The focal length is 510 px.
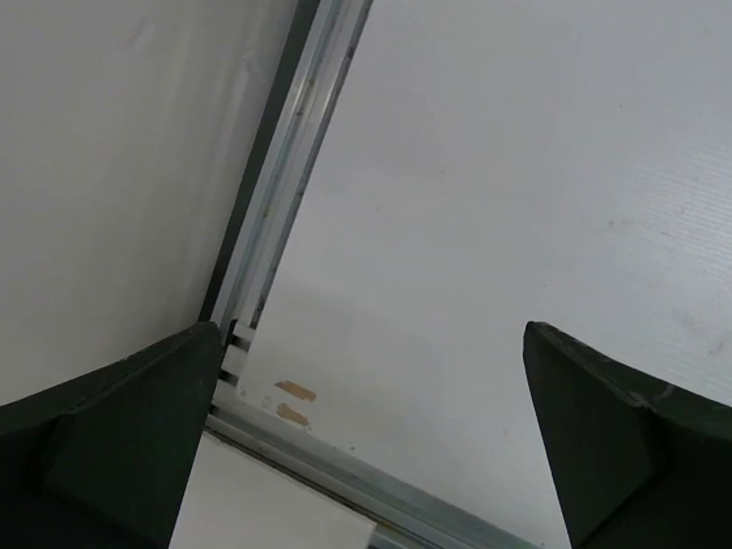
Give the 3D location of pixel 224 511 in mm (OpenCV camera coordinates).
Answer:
(-104, 175, 378)

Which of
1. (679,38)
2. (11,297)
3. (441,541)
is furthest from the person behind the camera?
(441,541)

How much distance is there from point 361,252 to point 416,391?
0.101 metres

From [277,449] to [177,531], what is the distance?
10.5cm

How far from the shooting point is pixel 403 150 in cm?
34.3

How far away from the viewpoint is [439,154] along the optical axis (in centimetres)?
33.6

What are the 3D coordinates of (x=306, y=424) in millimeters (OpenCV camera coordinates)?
(-42, 106, 364)

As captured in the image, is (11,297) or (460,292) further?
(460,292)

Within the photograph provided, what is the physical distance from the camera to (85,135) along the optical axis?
0.921 ft

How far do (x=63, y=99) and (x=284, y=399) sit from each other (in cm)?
22.8

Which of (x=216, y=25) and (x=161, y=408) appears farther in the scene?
(x=216, y=25)

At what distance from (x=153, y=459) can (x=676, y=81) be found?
0.333 m

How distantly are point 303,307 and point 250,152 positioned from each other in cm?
14.8

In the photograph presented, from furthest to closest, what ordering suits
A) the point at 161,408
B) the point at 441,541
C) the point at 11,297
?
the point at 441,541 → the point at 11,297 → the point at 161,408

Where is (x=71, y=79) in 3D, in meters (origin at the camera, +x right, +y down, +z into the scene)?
(-0.147, -0.098, 0.261)

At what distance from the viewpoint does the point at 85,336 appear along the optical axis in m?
0.334

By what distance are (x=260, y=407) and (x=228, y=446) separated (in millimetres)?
40

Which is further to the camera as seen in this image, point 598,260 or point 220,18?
point 220,18

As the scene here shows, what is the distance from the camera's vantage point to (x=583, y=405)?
0.327 ft

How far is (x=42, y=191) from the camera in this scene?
0.880ft

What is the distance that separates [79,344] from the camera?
0.332 meters

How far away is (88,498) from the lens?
0.281 feet

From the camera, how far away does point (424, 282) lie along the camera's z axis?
1.115 ft
